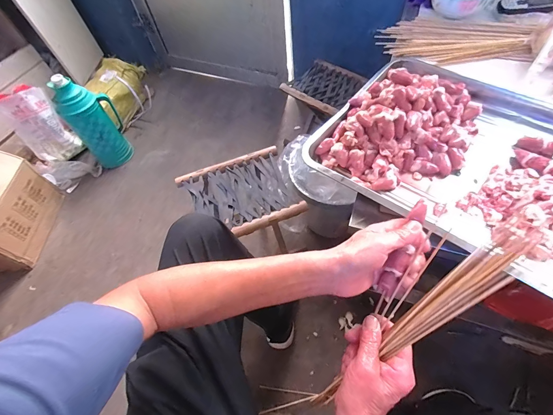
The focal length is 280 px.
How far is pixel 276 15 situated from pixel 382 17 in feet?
1.337

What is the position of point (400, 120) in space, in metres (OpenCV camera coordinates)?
(0.190, -0.133, 0.428)

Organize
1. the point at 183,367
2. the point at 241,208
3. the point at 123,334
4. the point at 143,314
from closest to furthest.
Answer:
the point at 123,334
the point at 143,314
the point at 183,367
the point at 241,208

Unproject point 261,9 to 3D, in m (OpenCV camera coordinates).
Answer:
(-0.058, -0.794, 1.125)

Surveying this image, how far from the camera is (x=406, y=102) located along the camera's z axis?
436 millimetres

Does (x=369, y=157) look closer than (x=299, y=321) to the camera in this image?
Yes

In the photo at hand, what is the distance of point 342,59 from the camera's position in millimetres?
1159

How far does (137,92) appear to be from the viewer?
4.223ft

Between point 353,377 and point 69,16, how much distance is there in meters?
1.639

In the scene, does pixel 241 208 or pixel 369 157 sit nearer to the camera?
pixel 369 157

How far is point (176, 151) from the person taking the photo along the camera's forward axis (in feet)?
4.025

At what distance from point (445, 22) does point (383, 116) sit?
405 mm

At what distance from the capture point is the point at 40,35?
105.9cm

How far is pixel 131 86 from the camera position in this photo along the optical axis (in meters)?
1.264

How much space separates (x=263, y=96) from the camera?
4.330 feet

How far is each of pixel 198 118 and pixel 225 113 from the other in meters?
0.125

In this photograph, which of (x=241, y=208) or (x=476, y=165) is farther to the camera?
(x=241, y=208)

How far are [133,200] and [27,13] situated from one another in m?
0.747

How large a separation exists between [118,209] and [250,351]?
0.711 meters

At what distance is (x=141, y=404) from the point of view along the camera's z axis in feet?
1.295

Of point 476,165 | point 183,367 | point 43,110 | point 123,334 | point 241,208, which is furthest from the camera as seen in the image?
point 43,110

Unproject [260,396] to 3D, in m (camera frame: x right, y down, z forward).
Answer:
(-0.042, 0.489, 0.729)

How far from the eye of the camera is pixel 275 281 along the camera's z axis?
0.330m
